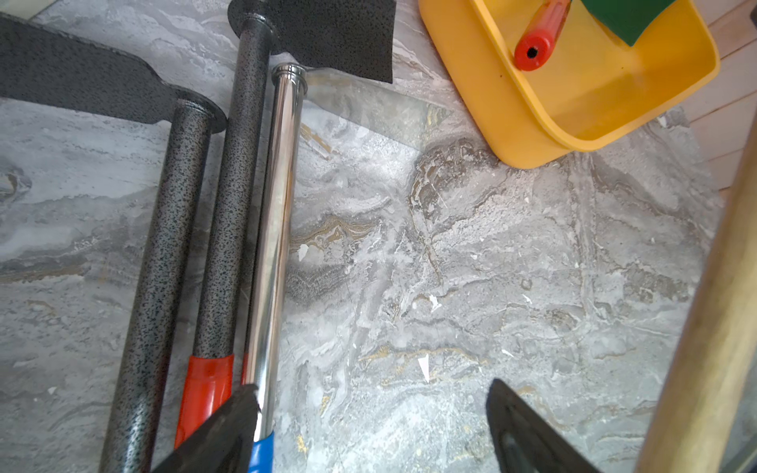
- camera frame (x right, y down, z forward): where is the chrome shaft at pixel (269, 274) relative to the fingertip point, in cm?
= (-6.6, -3.1, 7.5)
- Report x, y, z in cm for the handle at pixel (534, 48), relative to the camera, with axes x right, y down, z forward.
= (11.8, -13.1, 19.2)
